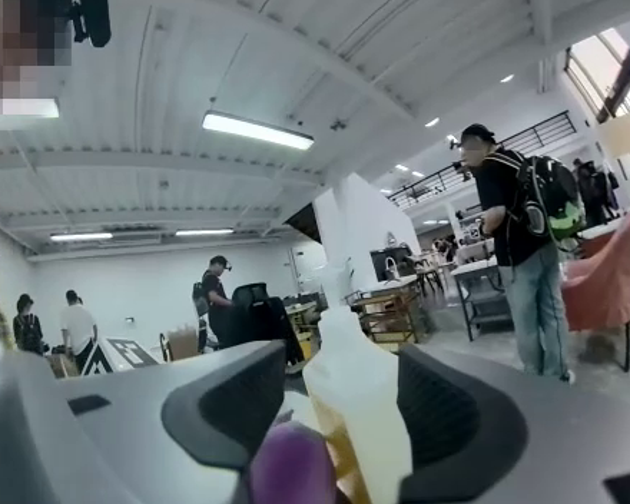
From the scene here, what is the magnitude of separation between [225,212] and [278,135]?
9.686 feet

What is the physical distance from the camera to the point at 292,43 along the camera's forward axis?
1.273 m

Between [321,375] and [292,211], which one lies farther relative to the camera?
[292,211]

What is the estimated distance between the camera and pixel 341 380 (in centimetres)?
15.7

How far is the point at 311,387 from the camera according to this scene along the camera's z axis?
0.178 meters

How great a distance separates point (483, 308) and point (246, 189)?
4.215 meters

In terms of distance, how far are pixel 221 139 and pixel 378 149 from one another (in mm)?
2209

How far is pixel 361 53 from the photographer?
5.170ft

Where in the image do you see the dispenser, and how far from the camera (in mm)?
(355,403), 142 mm

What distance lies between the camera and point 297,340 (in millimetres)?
1949

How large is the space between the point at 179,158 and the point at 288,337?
260.5cm

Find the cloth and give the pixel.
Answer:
[291, 496]

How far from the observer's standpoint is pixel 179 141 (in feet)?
7.421

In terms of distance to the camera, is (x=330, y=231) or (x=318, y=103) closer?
(x=318, y=103)

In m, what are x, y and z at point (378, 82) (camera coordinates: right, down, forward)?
(0.676, -1.902, 1.948)

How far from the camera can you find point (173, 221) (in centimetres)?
394.4

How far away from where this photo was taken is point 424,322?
264.8cm

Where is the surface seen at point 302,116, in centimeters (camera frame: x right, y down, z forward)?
(-17.9, -165.7, 238.2)

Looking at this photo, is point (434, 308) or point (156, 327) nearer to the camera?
point (434, 308)
